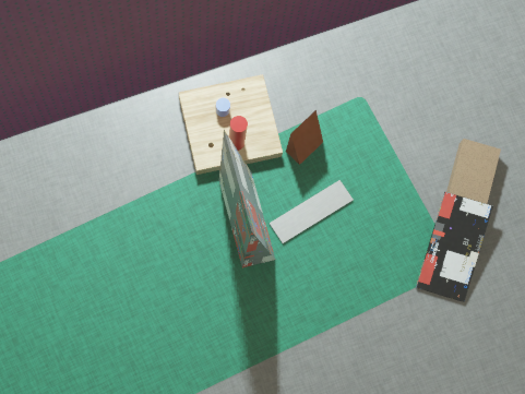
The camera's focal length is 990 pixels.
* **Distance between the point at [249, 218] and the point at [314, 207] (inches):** 8
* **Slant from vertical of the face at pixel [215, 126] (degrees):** 90
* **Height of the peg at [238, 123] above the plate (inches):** 3
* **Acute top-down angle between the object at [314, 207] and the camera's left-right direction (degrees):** 33
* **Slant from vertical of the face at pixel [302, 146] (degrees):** 20
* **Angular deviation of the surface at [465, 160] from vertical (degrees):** 90
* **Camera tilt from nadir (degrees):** 16
